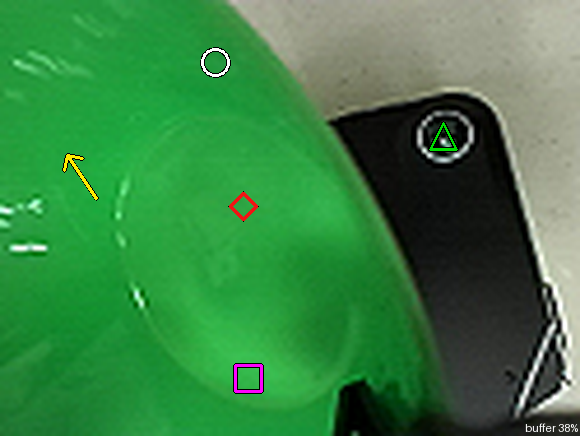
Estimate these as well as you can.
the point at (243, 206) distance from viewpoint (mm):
167
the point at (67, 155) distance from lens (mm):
184
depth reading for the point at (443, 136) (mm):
418
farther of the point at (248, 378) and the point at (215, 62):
point at (248, 378)
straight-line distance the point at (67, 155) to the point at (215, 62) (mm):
88
